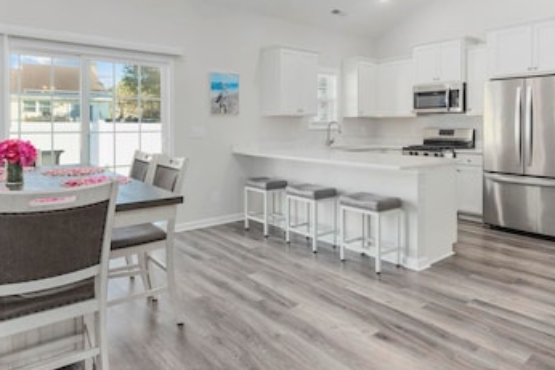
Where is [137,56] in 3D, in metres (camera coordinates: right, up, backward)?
(-1.53, 1.41, -4.40)

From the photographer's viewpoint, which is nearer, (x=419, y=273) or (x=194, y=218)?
(x=419, y=273)

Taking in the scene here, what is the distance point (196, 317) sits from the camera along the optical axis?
282cm

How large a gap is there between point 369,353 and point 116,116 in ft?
11.1

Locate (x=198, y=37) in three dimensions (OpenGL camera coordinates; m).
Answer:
(-0.95, 1.77, -4.80)

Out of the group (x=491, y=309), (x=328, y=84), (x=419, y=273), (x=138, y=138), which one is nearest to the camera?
(x=491, y=309)

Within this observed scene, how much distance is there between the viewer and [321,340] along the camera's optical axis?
257cm

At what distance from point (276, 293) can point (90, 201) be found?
1.88 meters

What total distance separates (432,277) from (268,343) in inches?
64.1

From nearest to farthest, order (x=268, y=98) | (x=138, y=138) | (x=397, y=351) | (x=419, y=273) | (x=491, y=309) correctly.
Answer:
1. (x=397, y=351)
2. (x=491, y=309)
3. (x=419, y=273)
4. (x=138, y=138)
5. (x=268, y=98)

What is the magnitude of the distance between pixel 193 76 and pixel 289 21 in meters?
1.76

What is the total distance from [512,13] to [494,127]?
5.44ft

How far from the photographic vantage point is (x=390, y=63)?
633 cm

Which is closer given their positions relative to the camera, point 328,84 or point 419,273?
point 419,273

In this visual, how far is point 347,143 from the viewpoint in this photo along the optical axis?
21.8 ft

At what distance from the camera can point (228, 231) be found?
4.92 metres

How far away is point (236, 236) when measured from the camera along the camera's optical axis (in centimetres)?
472

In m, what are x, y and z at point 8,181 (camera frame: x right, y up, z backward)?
(-1.52, 0.03, -2.37)

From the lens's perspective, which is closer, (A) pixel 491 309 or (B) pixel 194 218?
(A) pixel 491 309

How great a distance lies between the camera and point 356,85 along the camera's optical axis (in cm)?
628

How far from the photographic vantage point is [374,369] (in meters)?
2.29

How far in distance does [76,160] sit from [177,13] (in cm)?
197

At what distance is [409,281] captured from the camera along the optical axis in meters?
3.46
